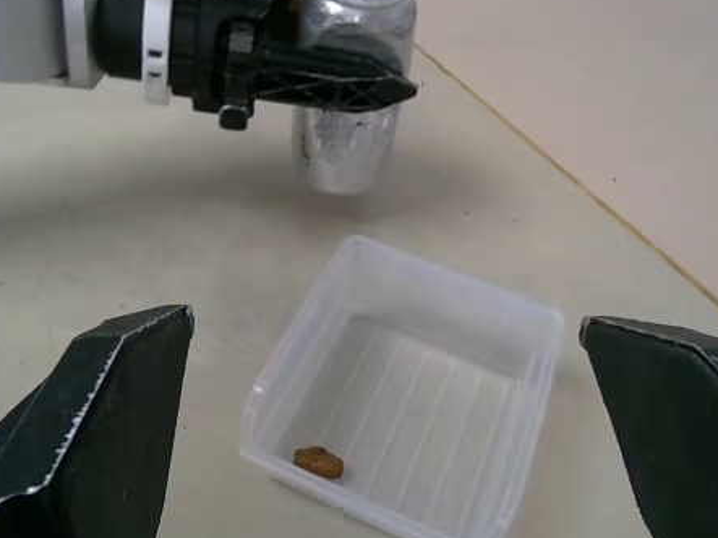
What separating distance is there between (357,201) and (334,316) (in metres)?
0.080

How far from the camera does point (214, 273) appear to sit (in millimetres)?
310

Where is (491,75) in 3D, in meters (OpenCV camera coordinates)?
(0.091, -0.133, 0.448)

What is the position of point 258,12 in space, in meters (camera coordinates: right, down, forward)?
(-0.041, -0.105, 0.263)

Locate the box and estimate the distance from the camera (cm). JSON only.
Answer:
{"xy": [399, 396], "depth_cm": 27.9}

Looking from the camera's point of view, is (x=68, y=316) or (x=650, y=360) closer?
(x=650, y=360)

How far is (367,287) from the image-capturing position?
31.3 centimetres

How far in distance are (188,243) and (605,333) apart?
0.831 feet

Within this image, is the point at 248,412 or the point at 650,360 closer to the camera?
the point at 650,360

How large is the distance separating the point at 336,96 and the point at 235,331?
113 mm

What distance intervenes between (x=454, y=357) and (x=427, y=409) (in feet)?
0.099

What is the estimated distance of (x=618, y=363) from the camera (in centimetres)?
9.6

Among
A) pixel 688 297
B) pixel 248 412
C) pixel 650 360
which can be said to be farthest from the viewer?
pixel 688 297

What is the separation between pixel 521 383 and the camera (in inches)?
11.43

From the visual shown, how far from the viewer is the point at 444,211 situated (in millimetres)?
354

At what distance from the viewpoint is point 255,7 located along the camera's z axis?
26.2 centimetres

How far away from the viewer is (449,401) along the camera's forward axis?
28.1cm

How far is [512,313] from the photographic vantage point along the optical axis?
0.296 meters

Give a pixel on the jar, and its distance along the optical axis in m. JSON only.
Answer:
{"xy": [350, 151], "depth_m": 0.306}
